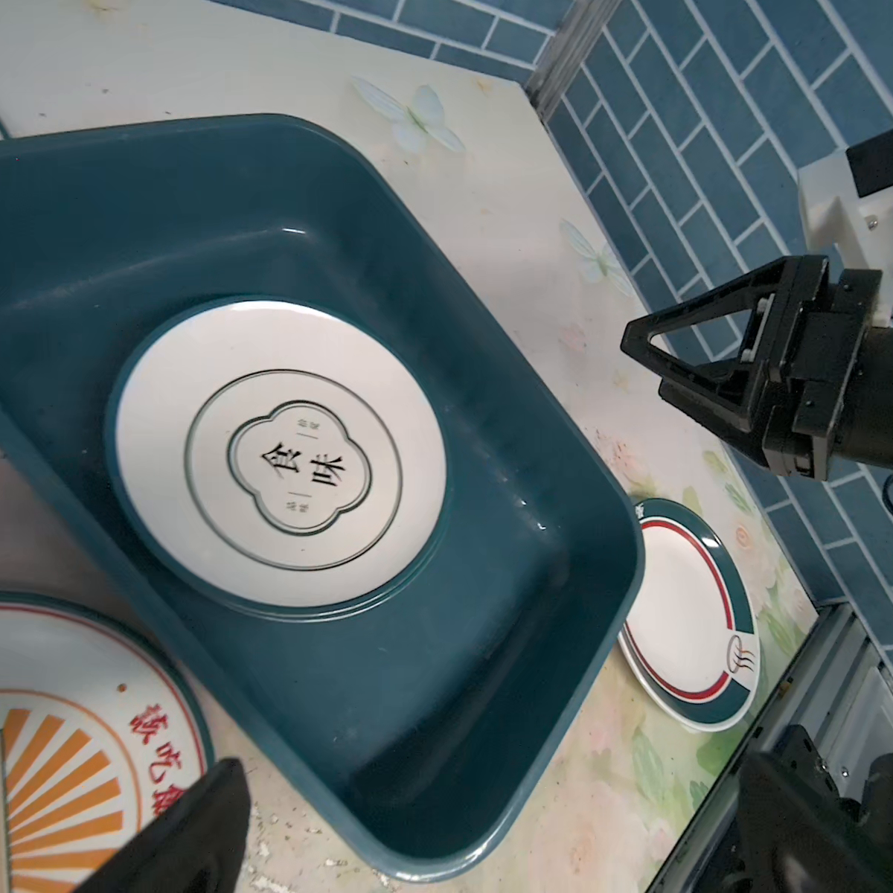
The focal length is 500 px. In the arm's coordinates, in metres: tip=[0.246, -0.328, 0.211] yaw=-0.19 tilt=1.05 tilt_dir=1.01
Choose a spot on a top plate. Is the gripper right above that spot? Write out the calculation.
Top plate: at (274, 438)
Going straight down, the gripper lands at: (306, 774)
Error right in the image ≈ -0.029 m
Error up in the image ≈ 0.158 m
Image right, in the arm's axes = (cos(yaw), sin(yaw)) = (cos(-0.19), sin(-0.19)) = (0.982, -0.189)
Image up, in the arm's axes = (-sin(yaw), cos(yaw)) = (0.189, 0.982)
Move = error right × image right + error up × image up = -0.029 × (0.982, -0.189) + 0.158 × (0.189, 0.982) = (0.001, 0.161) m
Target = tip + move = (0.246, -0.328) + (0.001, 0.161) = (0.247, -0.167) m
Distance to move = √(0.001² + 0.161²) = 0.161 m
Lined up (within 0.02 m)? 0.161 ≥ 0.02, so no
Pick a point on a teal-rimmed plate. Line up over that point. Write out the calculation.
Teal-rimmed plate: at (686, 637)
Going straight down, the gripper lands at: (306, 774)
Error right in the image ≈ 0.325 m
Error up in the image ≈ 0.091 m
Image right, in the arm's axes = (cos(yaw), sin(yaw)) = (cos(-0.19), sin(-0.19)) = (0.982, -0.189)
Image up, in the arm's axes = (-sin(yaw), cos(yaw)) = (0.189, 0.982)
Move = error right × image right + error up × image up = 0.325 × (0.982, -0.189) + 0.091 × (0.189, 0.982) = (0.336, 0.028) m
Target = tip + move = (0.246, -0.328) + (0.336, 0.028) = (0.582, -0.300) m
Distance to move = √(0.336² + 0.028²) = 0.337 m
Lined up already (within 0.02 m)? 0.337 ≥ 0.02, so no
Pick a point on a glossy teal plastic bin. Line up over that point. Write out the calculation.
Glossy teal plastic bin: at (31, 249)
Going straight down, the gripper lands at: (306, 774)
Error right in the image ≈ -0.153 m
Error up in the image ≈ 0.213 m
Image right, in the arm's axes = (cos(yaw), sin(yaw)) = (cos(-0.19), sin(-0.19)) = (0.982, -0.189)
Image up, in the arm's axes = (-sin(yaw), cos(yaw)) = (0.189, 0.982)
Move = error right × image right + error up × image up = -0.153 × (0.982, -0.189) + 0.213 × (0.189, 0.982) = (-0.110, 0.238) m
Target = tip + move = (0.246, -0.328) + (-0.110, 0.238) = (0.136, -0.090) m
Distance to move = √((-0.110)² + 0.238²) = 0.262 m
Lined up already (within 0.02 m)? 0.262 ≥ 0.02, so no
